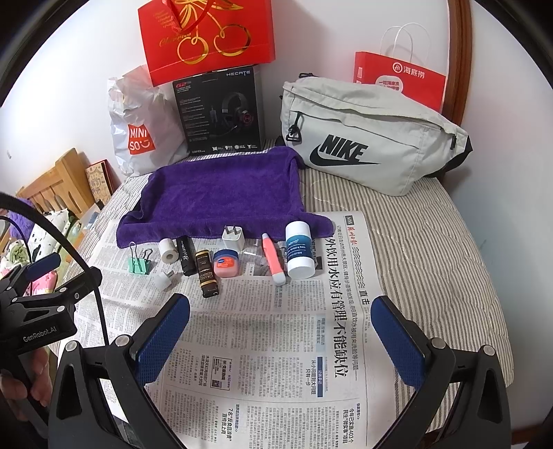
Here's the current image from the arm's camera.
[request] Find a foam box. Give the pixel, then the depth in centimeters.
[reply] Not in the image.
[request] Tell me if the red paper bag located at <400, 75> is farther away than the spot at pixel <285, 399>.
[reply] Yes.
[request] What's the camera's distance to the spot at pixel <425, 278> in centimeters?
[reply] 26.5 centimetres.
